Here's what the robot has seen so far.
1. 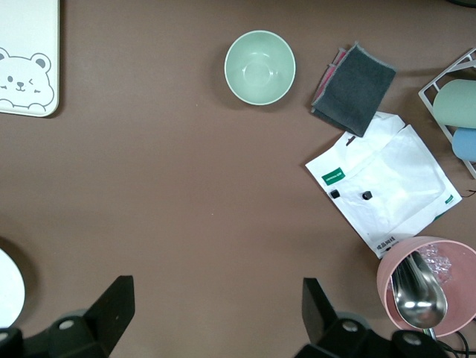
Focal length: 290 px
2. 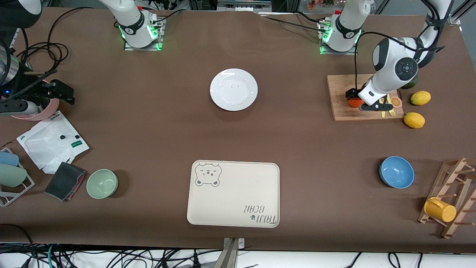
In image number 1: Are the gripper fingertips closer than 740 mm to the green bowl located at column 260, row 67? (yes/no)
yes
